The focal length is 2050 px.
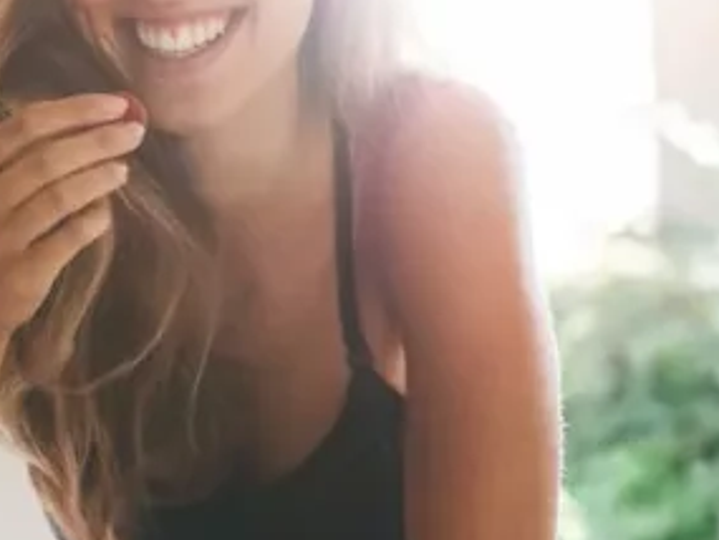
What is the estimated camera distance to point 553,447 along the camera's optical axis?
124cm

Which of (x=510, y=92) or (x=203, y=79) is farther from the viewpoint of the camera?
(x=510, y=92)

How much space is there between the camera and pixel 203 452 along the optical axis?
1335 millimetres

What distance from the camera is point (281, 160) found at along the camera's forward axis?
1338mm

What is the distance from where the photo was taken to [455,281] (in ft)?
4.13

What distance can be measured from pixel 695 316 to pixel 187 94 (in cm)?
82

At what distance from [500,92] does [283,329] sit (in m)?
0.83

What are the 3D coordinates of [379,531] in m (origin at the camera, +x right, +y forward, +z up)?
(0.01, 1.31, -0.17)

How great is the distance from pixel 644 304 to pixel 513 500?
82 centimetres

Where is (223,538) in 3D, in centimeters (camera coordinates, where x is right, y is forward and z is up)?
(-9, 133, -17)

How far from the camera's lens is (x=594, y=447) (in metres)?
2.04

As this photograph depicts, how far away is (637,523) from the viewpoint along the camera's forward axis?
6.62 feet

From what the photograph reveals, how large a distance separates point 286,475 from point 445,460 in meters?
0.13

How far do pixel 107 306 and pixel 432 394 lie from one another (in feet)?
0.77

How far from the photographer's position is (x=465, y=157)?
4.22ft

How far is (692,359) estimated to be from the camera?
1.98 meters

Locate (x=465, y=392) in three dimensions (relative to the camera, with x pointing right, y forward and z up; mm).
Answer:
(63, 1233, -73)

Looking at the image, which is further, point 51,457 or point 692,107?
point 692,107

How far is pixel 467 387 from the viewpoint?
4.05 ft

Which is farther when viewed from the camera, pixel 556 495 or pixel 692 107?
pixel 692 107

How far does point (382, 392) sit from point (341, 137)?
17 cm
